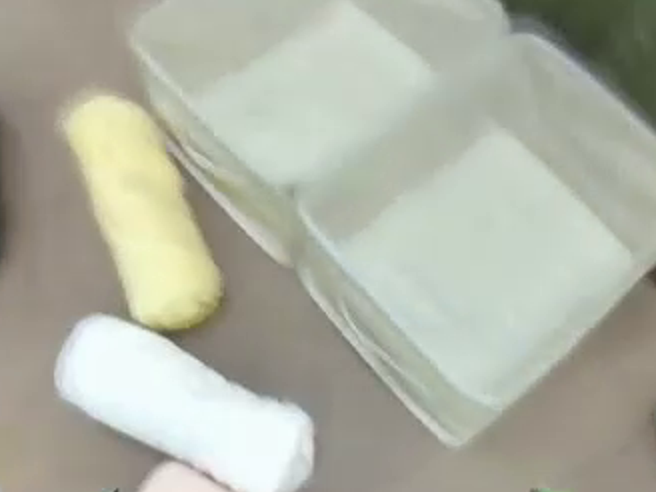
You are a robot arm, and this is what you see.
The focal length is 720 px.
1. Is it the spot at (575, 237) or the spot at (157, 261) that's farther from the camera?
spot at (575, 237)
2. Is the spot at (271, 347) less than 81 cm out from the lens? (yes/no)
Yes.
3. The spot at (269, 227) is how far from the camera? Answer in centimetres. Just the number.
65.6
4. How far away from the viewer does the spot at (249, 193) sit? Answer in centimetres. Just the number.
61.3
5. does the camera sit more than 40 cm from the spot at (537, 93)
(yes/no)
Yes.
6. How far does the camera sit from the spot at (139, 463)? Answer in centimetres. Just the number.
59.6
